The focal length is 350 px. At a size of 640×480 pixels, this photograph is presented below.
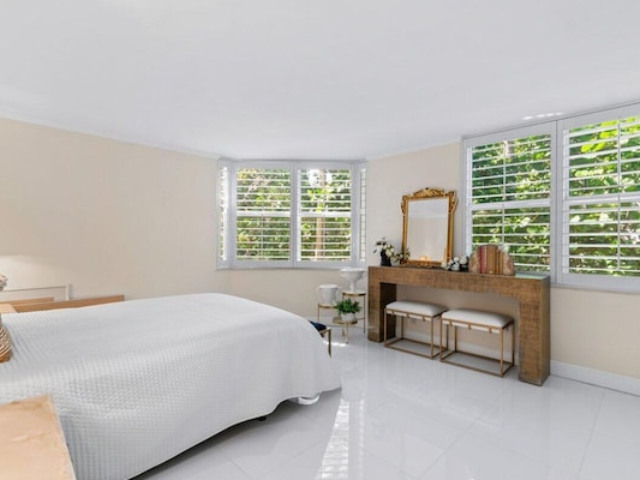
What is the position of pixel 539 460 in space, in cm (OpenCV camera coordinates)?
(125, 125, 193)

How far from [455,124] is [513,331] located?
210cm

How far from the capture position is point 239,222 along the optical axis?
493 centimetres

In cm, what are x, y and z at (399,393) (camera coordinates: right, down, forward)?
(65, 124, 282)

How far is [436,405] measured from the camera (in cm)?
260

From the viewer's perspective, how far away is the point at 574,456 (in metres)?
1.95

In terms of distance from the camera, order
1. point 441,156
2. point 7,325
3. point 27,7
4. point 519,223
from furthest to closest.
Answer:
1. point 441,156
2. point 519,223
3. point 7,325
4. point 27,7

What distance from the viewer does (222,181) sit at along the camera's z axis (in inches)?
193

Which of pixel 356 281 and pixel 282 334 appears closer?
pixel 282 334

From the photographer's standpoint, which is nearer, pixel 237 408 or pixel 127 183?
pixel 237 408

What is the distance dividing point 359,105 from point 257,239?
2.55 m

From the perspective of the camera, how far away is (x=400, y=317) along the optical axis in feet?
14.3

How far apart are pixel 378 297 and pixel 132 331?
264 centimetres

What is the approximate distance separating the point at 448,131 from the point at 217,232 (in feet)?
10.3

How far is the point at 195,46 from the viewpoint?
7.03ft

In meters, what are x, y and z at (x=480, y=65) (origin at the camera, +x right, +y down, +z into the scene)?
(1.05, -1.14, 2.25)

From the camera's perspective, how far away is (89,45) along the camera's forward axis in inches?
85.5

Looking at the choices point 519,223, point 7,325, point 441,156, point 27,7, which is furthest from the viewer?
point 441,156

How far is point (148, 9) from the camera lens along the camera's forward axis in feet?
5.96

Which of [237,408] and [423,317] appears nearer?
[237,408]

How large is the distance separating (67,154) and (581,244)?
196 inches

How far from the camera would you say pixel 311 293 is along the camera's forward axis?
15.9 feet

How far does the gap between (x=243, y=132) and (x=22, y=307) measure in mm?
2605
